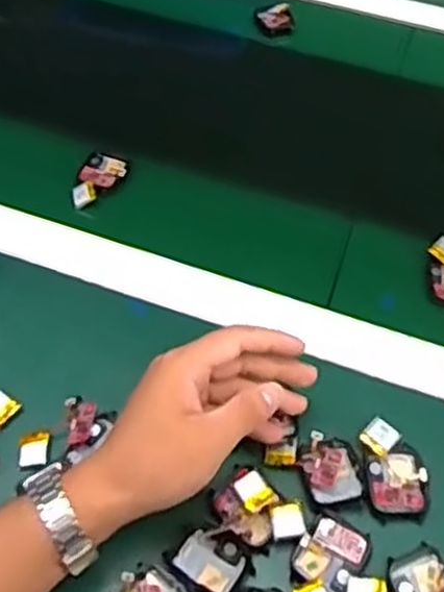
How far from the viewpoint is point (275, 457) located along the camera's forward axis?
49.6 centimetres

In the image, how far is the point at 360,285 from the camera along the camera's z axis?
1.924 ft

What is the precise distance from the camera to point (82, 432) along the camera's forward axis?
0.504 m

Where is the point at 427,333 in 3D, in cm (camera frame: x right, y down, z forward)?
(15.3, 2.5, 56.9)

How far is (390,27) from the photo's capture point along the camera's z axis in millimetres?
761

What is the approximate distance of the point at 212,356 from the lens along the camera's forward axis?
0.446m

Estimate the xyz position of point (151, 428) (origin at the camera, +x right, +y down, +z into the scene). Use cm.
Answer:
(-3.8, 7.0, 43.1)

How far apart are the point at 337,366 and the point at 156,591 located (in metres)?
0.181

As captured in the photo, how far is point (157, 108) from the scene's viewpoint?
3.852 feet

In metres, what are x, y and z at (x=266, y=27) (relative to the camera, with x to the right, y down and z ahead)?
(0.047, -0.282, 0.756)

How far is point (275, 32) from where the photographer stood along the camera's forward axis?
75.4 centimetres

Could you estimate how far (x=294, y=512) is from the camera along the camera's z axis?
0.475 metres

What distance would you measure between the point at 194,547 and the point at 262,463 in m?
0.064

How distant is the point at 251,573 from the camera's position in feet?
1.539

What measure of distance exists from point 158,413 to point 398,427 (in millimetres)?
172
